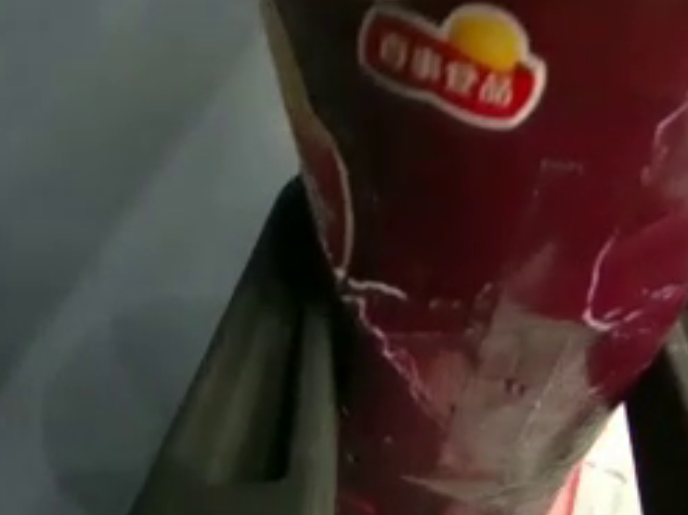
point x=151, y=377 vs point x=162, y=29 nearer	point x=151, y=377
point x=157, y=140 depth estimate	328 mm
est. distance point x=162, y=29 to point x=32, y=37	51 mm
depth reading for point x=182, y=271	287 mm
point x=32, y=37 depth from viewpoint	371 mm
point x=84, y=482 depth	240 mm
